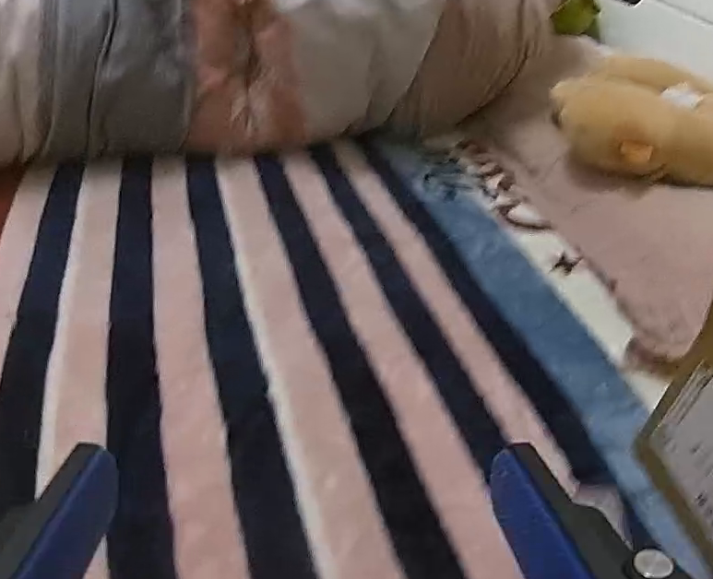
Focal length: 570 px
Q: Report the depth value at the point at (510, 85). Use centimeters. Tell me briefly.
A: Along the camera's viewing axis, the point at (510, 85) is 69.4 cm out.
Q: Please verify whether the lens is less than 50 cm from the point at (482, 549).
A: yes
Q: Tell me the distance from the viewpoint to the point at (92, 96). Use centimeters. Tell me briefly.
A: The range from the camera to the point at (92, 96) is 45.8 cm.
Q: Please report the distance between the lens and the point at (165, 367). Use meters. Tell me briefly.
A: The point at (165, 367) has a depth from the camera of 0.332 m.
